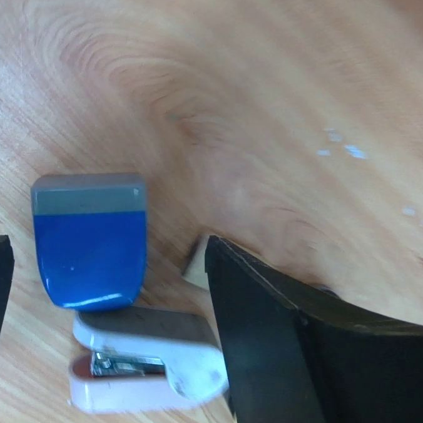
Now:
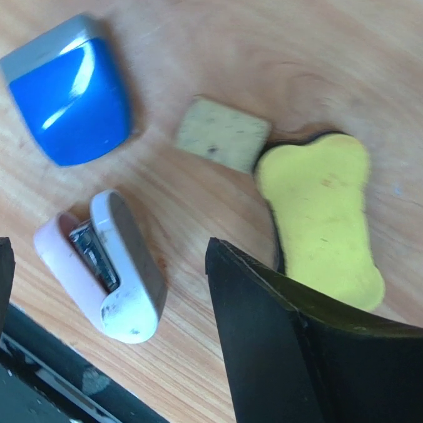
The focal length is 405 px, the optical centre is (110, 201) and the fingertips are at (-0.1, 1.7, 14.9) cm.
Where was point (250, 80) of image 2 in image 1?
[252, 220]
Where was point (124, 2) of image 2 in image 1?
[147, 136]
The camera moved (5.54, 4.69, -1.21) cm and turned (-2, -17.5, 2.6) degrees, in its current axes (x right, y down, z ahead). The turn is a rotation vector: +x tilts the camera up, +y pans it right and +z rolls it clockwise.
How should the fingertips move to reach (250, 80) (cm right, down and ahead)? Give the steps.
Match in image 1: (252, 220)
Lens distortion: small
Without the rotation = (252, 220) rotated by (2, 17.5, -2.6) degrees = (414, 197)
Shift in x = 414 - 250 = 164 px
Pixels from centre = 414 - 110 = 304 px
Depth = (focal length × move right - pixels from centre × move ahead) / shift = (405 × 5.54 - 304 × (-1.21)) / 164 = (2243.7 - (-367.84)) / 164 = 2611.54 / 164 = 15.9 cm
Right of the camera = (x - centre x) × depth / focal length = (250 - 110) × 15.9 / 405 = 5.5 cm
Down from the camera = (y - centre y) × depth / focal length = (80 - 201) × 15.9 / 405 = -4.8 cm
Offset = (right, down, depth) - fingertips = (5.5, -4.8, 15.9) - (-0.1, 1.7, 14.9) = (5.6, -6.5, 1.0) cm
If I closed now, would that point be between the fingertips? no
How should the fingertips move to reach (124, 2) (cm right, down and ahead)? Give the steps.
Match in image 1: (147, 136)
Lens distortion: small
Without the rotation = (147, 136) rotated by (2, 17.5, -2.6) degrees = (277, 111)
Shift in x = 277 - 124 = 153 px
Pixels from centre = 277 - 110 = 167 px
Depth = (focal length × move right - pixels from centre × move ahead) / shift = (405 × 5.54 - 167 × (-1.21)) / 153 = (2243.7 - (-202.07)) / 153 = 2445.77 / 153 = 16.0 cm
Right of the camera = (x - centre x) × depth / focal length = (124 - 110) × 16.0 / 405 = 0.6 cm
Down from the camera = (y - centre y) × depth / focal length = (2 - 201) × 16.0 / 405 = -7.9 cm
Offset = (right, down, depth) - fingertips = (0.6, -7.9, 16.0) - (-0.1, 1.7, 14.9) = (0.7, -9.6, 1.1) cm
If I closed now, would that point be between the fingertips? no
